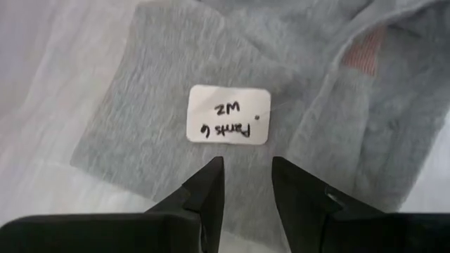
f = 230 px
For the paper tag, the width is 39 millimeters.
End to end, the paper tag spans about 57 millimeters.
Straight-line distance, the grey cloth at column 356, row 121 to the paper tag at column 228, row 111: 94 millimeters.
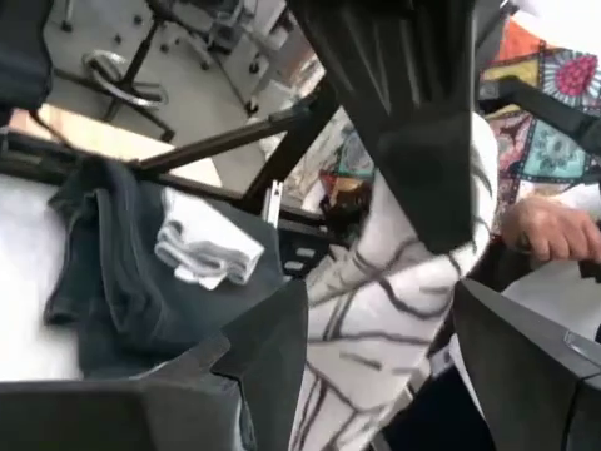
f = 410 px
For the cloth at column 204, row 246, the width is 120 millimeters.
